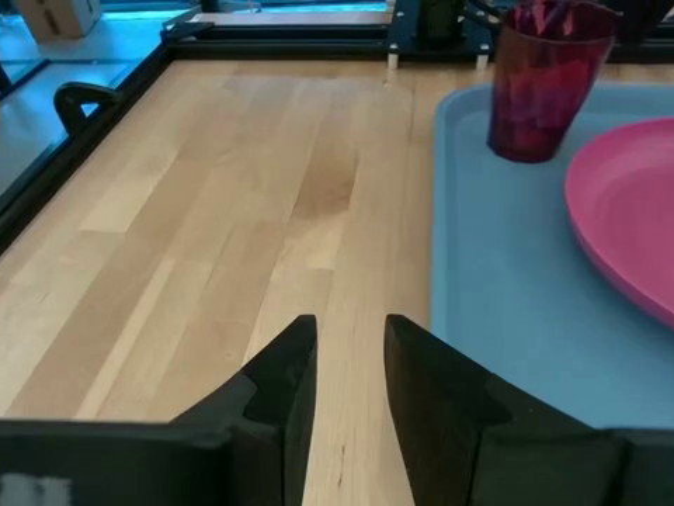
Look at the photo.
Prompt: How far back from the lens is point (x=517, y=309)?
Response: 0.318 meters.

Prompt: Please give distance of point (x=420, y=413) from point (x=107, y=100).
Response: 0.559 meters.

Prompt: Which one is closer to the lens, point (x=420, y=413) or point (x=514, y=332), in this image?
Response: Point (x=420, y=413).

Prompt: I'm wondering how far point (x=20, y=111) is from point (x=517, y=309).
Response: 3.045 meters.

